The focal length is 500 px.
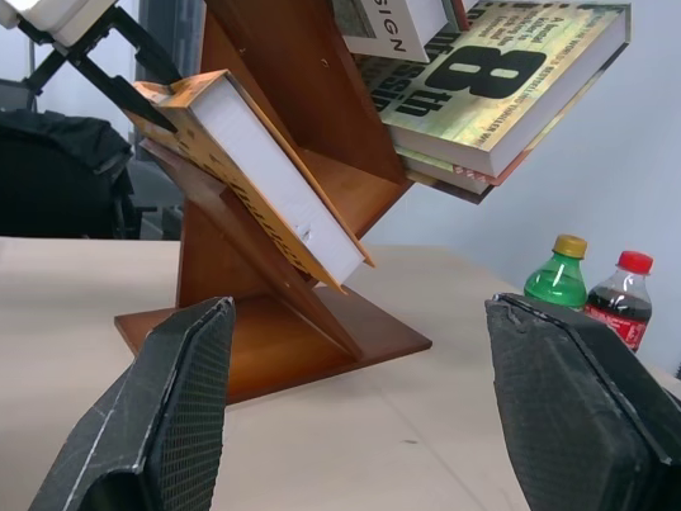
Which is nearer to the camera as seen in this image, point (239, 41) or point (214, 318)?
point (214, 318)

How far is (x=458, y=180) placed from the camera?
0.390m

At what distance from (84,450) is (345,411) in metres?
0.378

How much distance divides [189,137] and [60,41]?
95 mm

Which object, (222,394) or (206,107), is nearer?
(222,394)

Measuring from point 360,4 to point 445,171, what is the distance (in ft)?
0.459

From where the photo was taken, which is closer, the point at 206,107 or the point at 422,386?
the point at 206,107

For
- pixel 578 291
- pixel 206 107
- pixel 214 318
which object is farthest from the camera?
pixel 578 291

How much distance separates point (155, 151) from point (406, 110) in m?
0.225

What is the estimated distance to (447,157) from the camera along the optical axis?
37.3 cm

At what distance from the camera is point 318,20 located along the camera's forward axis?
1.124ft

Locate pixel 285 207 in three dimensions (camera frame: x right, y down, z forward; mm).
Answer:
(-34, -30, 306)

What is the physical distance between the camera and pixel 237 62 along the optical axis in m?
0.480

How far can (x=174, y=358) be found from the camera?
72mm

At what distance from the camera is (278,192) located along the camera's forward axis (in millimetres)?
301

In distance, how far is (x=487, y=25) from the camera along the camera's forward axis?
41.0 cm

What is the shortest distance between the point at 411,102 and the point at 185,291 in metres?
0.302

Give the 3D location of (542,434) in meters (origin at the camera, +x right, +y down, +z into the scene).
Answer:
(0.031, 0.028, 0.077)

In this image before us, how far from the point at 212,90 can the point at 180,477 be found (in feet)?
0.789

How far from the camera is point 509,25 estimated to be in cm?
39.7

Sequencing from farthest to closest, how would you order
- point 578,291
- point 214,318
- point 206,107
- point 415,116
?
1. point 578,291
2. point 415,116
3. point 206,107
4. point 214,318

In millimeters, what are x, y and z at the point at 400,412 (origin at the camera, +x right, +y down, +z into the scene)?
(51, 136, 430)

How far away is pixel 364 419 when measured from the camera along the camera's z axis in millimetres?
413
